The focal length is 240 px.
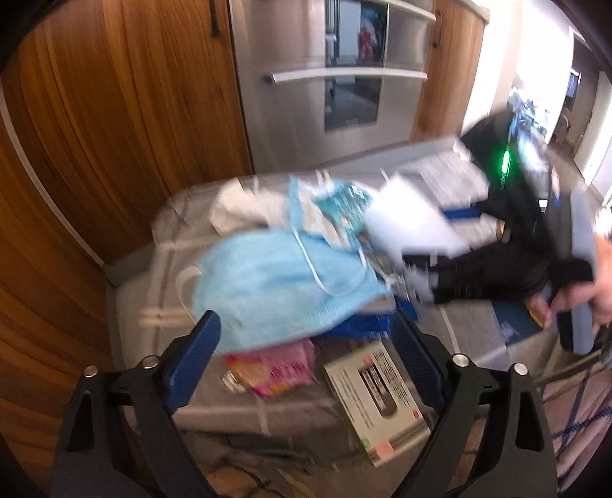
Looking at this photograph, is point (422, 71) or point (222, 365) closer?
point (222, 365)

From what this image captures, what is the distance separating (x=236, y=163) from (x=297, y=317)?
44.4 cm

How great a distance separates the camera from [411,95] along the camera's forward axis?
0.581 m

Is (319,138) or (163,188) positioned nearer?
(163,188)

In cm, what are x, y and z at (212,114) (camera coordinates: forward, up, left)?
(38.8, 27.2, 18.0)

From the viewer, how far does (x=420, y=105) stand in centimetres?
63.1

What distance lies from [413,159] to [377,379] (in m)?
0.913

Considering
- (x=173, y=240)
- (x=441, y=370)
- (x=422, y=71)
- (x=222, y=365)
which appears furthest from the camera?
(x=422, y=71)

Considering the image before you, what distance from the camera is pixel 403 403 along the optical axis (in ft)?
0.627

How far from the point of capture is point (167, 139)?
0.372 metres

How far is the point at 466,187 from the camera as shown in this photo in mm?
784

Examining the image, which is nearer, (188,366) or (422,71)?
(188,366)

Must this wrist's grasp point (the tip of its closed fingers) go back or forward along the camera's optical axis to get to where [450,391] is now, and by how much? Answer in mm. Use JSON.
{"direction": "back", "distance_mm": 73}

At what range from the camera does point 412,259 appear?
0.637 ft

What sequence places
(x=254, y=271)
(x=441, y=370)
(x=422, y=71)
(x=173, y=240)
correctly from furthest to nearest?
(x=422, y=71) > (x=173, y=240) > (x=254, y=271) > (x=441, y=370)

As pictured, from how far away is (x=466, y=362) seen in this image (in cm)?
6.4

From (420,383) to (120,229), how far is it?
2.018 feet

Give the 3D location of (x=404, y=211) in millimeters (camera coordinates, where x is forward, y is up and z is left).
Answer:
(212, 39, -99)

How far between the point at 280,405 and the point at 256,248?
17.0 centimetres

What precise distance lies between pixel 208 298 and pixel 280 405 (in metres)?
0.142

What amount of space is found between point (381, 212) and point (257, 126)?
0.381m

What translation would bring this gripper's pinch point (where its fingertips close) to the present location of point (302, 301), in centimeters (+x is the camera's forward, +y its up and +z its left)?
(4.7, -0.3, 0.0)

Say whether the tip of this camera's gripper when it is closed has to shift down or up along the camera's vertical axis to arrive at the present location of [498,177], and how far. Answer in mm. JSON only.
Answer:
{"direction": "up", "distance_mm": 74}

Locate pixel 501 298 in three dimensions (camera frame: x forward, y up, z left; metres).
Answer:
(0.104, -0.029, -0.122)

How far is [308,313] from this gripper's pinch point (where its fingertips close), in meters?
0.046

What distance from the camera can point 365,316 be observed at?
22.7 cm

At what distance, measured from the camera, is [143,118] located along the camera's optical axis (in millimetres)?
311
